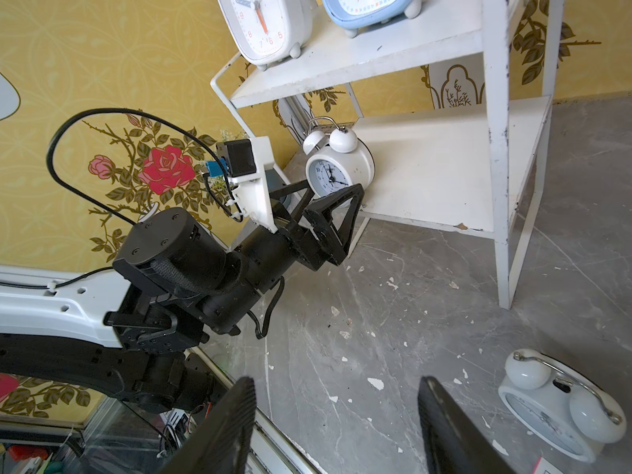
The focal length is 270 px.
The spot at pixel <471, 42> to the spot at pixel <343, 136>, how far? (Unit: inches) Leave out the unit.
6.6

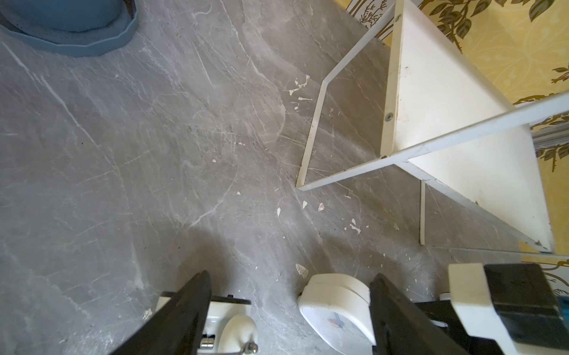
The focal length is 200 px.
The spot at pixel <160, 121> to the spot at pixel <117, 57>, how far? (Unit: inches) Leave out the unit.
3.3

